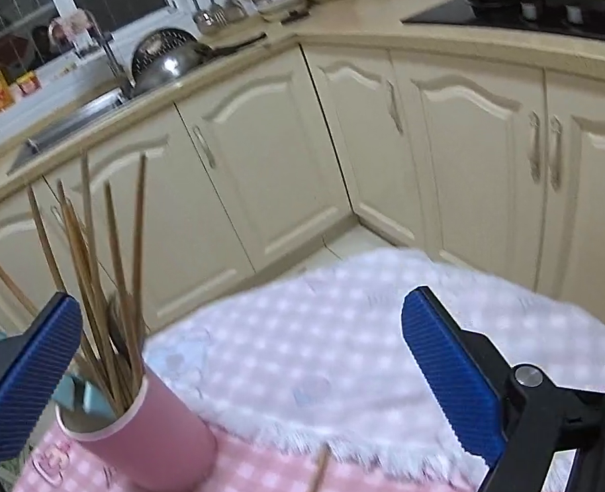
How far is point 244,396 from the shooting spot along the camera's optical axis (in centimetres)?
34.6

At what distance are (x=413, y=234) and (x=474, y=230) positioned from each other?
0.304 meters

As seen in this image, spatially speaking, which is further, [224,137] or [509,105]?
[224,137]

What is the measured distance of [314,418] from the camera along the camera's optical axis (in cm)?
31.1

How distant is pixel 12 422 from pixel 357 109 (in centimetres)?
116.5

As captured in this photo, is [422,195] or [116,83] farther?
[116,83]

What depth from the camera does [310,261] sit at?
1.544m

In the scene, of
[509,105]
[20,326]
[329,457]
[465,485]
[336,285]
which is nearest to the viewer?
[465,485]

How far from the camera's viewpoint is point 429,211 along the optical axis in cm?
110.8

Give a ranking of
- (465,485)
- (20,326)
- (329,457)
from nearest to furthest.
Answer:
(465,485), (329,457), (20,326)

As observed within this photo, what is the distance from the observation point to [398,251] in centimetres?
43.3

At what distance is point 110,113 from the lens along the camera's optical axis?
1072 mm

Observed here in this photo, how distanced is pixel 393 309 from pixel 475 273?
3.44 inches

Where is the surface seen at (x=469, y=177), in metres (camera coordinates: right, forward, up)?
(0.388, 0.879, 0.144)

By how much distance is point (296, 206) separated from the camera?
4.691ft

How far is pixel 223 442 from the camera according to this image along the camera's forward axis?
0.316 metres

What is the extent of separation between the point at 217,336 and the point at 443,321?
0.343 metres

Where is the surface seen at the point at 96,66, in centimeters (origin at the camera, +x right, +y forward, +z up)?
(-81.6, 136.7, 70.2)

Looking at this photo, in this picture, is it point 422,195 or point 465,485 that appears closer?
point 465,485

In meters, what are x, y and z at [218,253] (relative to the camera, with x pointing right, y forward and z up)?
(-0.278, 1.352, -0.029)

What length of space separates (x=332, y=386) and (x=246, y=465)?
9.7cm

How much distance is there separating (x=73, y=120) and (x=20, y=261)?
56.8 centimetres

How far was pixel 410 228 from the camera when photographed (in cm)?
126.6
